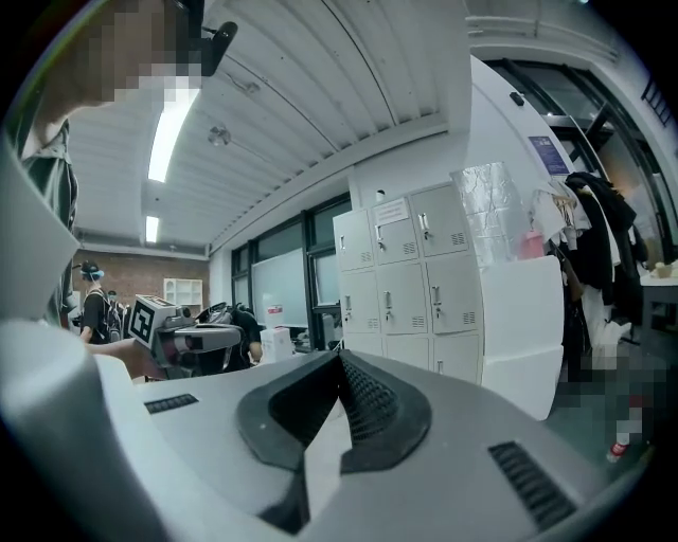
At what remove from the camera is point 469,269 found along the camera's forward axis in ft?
2.446

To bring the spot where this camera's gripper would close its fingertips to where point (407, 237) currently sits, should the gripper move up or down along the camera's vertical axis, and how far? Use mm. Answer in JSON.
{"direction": "up", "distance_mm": 265}

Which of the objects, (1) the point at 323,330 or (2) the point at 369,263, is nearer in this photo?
(2) the point at 369,263

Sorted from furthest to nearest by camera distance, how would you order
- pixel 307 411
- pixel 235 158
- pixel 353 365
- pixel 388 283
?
pixel 235 158 → pixel 388 283 → pixel 353 365 → pixel 307 411

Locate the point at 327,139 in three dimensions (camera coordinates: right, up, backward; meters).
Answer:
(-0.137, 1.470, -1.478)

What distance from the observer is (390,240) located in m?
0.996

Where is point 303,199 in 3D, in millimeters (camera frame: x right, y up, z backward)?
(-523, 1031, -2144)

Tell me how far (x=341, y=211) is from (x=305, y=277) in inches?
42.62

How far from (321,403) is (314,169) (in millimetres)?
2323

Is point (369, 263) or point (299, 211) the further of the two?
point (299, 211)

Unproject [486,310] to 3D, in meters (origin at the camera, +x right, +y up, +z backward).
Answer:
(0.783, -0.209, -0.668)

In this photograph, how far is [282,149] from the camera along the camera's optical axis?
1.524 metres

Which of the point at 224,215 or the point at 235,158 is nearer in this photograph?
the point at 235,158

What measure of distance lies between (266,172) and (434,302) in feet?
7.681

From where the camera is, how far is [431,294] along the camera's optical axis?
2.764 feet

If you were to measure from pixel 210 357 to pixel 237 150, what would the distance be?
6.844 ft

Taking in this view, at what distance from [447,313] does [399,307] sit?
28.1cm

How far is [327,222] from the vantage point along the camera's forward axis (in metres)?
2.316

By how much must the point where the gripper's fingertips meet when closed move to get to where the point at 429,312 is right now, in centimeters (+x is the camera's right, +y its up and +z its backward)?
(52.5, -18.6, -74.0)

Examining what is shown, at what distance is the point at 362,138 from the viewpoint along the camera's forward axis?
59.49 inches

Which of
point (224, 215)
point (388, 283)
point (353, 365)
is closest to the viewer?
point (353, 365)

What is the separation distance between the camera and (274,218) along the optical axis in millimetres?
2552

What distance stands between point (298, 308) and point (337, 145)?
2.297m

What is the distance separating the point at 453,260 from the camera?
0.794 metres

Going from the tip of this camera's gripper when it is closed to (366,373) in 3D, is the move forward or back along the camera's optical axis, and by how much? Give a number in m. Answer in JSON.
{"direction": "back", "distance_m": 0.027}

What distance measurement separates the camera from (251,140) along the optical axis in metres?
1.290

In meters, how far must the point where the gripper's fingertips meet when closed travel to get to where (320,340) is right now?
2.360
